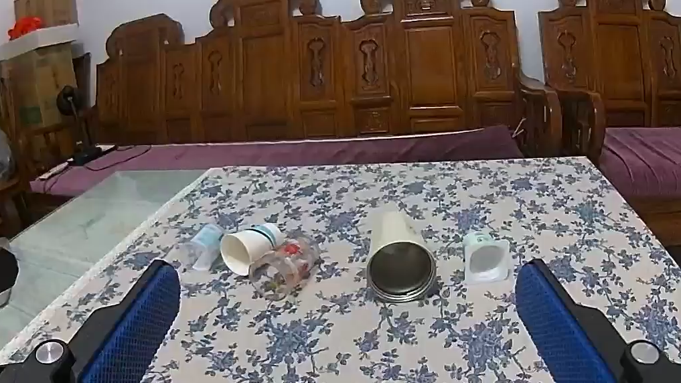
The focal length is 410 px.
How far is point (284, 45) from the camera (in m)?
1.723
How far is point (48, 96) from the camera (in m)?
1.738
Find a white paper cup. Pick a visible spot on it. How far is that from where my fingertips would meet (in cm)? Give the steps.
Where the fingertips would meet: pixel (351, 263), depth ≈ 12.9 cm
White paper cup: pixel (244, 247), depth ≈ 59.8 cm
Forward = object depth − fingertip depth = 59.8 − 12.9 = 46.9 cm
Right of the fingertips ≈ -15.7 cm
Down from the fingertips ≈ 11.1 cm
Total distance = √(forward² + right² + down²) = √(46.9² + (-15.7)² + 11.1²) = 50.7 cm
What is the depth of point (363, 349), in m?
0.446
